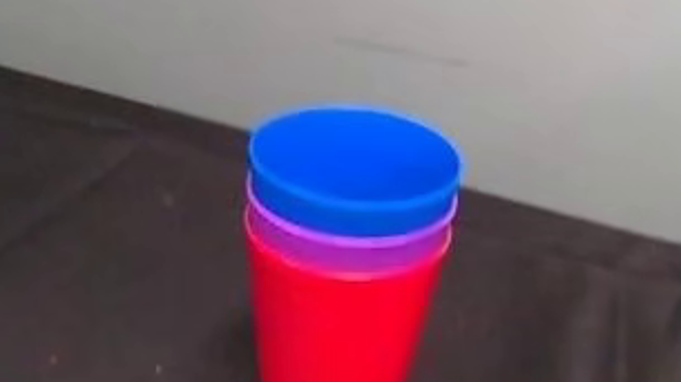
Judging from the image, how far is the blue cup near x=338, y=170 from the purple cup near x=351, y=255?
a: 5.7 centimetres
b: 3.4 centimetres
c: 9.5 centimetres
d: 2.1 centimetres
a
